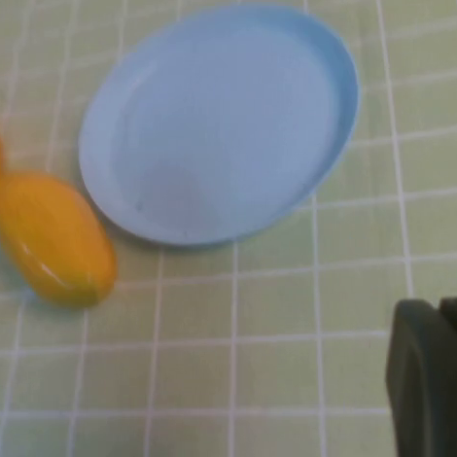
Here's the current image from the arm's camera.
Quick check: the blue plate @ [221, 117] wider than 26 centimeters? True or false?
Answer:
false
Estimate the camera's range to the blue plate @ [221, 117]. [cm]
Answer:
approximately 40.2 centimeters
